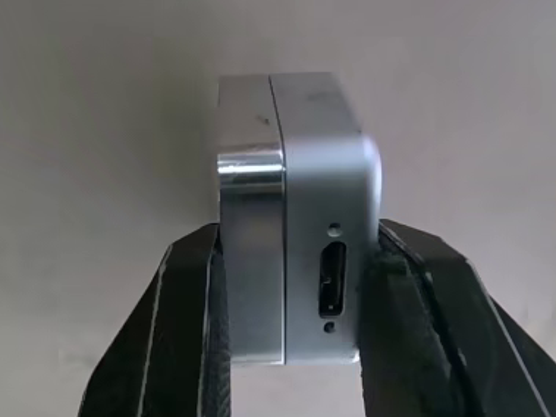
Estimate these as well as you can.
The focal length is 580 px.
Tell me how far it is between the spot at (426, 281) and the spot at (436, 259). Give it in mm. My estimate is 5 mm.
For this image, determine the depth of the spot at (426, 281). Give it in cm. Estimated at 7.4 cm.
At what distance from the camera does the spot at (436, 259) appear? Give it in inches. I'd estimate 3.0 in.
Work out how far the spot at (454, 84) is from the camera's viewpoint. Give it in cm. Maybe 12.3 cm.
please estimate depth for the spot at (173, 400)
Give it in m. Maybe 0.060 m.
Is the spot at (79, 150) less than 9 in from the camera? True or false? True.
